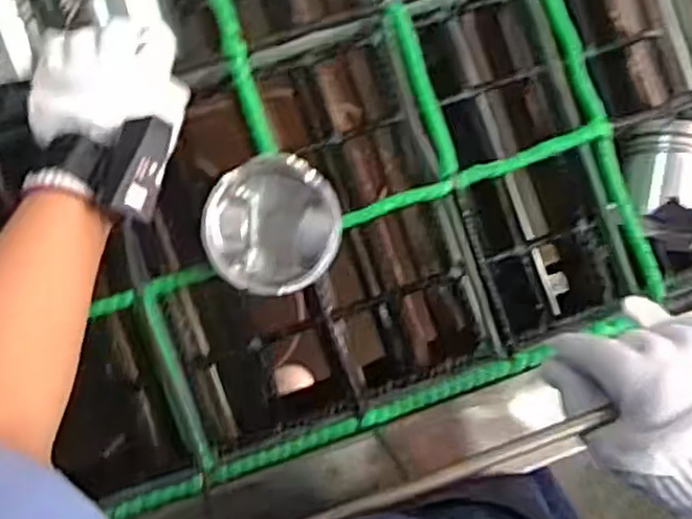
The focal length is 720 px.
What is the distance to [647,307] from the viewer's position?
47.3 cm

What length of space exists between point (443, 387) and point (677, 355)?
0.214 meters

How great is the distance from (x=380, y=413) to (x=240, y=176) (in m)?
0.217

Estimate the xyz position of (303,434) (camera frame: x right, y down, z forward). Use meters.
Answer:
(-0.034, 0.140, 0.577)

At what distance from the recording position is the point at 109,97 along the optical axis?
49.7cm

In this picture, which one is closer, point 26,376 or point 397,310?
point 26,376

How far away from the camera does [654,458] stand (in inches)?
15.38

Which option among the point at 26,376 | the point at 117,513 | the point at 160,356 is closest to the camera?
the point at 26,376

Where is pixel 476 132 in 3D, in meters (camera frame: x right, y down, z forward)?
(0.123, -0.119, 0.680)

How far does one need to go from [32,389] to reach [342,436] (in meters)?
0.251

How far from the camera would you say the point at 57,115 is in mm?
482

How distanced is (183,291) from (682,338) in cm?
42.5

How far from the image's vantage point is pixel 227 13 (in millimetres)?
563

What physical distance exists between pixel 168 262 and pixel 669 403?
1.465 ft

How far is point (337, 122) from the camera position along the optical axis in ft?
2.187

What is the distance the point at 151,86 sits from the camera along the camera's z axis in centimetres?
51.8

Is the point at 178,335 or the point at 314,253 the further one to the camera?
the point at 178,335

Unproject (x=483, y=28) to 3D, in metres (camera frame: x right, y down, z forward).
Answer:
(0.130, -0.219, 0.686)

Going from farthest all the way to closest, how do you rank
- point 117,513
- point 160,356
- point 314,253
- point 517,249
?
point 517,249 → point 160,356 → point 117,513 → point 314,253

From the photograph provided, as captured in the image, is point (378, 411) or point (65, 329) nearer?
point (65, 329)

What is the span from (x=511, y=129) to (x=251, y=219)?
1.226 feet

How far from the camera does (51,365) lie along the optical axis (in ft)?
1.323

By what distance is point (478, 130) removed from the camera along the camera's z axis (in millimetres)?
679
